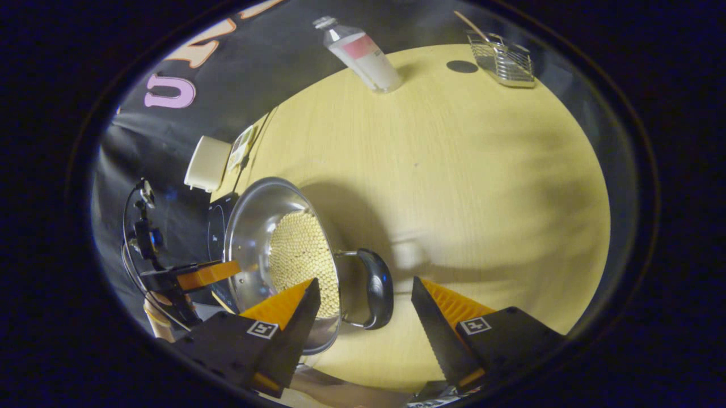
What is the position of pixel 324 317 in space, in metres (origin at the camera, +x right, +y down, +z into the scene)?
(-0.057, 0.180, 0.219)

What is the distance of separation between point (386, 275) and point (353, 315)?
112 millimetres

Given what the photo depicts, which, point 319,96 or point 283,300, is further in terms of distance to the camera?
point 319,96

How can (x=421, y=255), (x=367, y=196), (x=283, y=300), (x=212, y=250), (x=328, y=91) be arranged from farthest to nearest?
(x=212, y=250), (x=328, y=91), (x=367, y=196), (x=421, y=255), (x=283, y=300)

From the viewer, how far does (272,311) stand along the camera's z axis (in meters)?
0.083

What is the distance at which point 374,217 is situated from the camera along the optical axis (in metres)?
0.215

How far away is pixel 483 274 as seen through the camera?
0.140 metres

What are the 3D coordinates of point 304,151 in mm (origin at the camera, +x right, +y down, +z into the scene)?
(-111, -122, 317)

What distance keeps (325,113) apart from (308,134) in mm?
60

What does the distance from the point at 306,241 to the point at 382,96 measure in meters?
0.297

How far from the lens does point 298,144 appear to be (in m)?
0.335

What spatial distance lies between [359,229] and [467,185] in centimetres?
13.8

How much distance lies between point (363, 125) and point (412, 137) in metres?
0.089

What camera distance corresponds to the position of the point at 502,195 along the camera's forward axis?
0.145 metres

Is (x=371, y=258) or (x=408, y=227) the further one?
(x=408, y=227)

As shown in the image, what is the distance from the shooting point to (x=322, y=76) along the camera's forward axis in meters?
0.358

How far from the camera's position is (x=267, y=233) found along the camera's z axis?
0.307 metres

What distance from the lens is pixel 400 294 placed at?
178 mm

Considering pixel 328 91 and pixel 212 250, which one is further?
pixel 212 250

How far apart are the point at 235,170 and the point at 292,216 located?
45.9 cm

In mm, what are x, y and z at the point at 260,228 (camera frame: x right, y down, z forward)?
(-192, 42, 300)

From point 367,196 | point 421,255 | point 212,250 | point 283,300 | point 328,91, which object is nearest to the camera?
point 283,300

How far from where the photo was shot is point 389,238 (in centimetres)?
20.0
